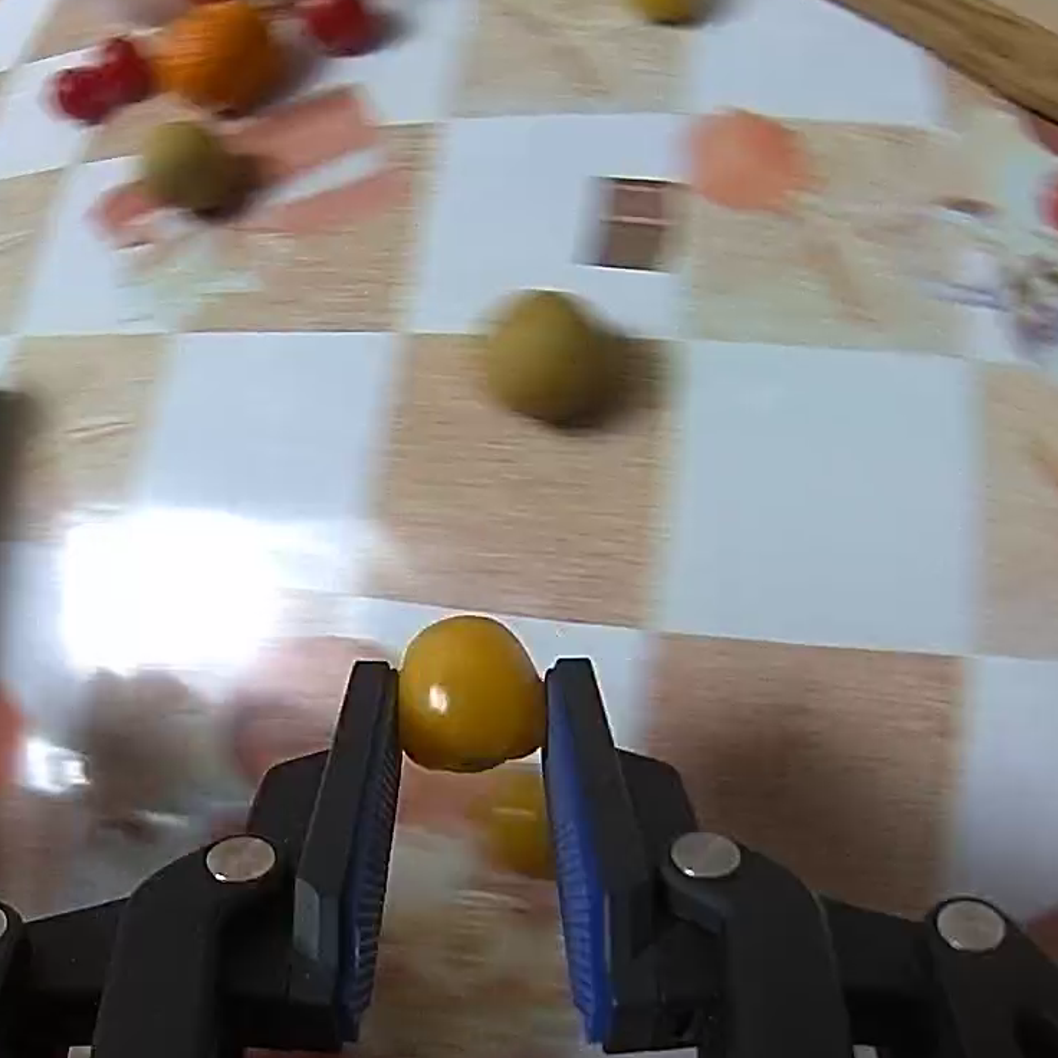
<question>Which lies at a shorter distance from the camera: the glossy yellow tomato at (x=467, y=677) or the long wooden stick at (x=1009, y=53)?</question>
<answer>The glossy yellow tomato</answer>
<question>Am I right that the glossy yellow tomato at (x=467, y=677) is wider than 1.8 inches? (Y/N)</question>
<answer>N</answer>
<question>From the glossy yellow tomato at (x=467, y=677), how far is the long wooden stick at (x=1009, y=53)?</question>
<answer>203 millimetres</answer>
